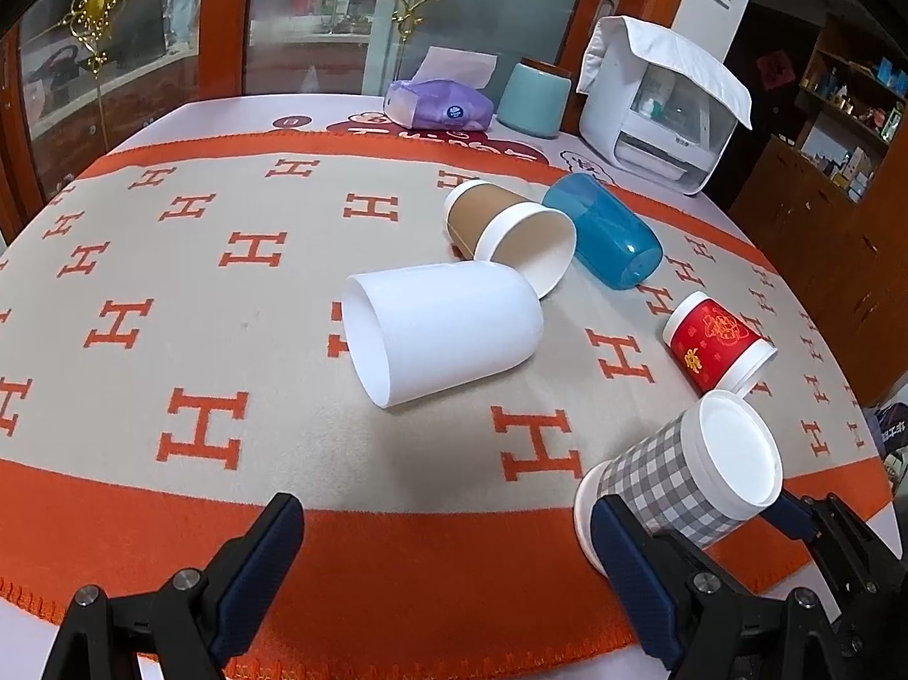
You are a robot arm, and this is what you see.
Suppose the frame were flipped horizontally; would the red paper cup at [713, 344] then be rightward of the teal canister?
no
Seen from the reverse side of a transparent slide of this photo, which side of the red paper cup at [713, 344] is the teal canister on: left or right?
right
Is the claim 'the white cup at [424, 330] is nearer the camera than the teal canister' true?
yes
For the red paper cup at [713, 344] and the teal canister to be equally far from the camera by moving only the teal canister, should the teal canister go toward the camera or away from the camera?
toward the camera
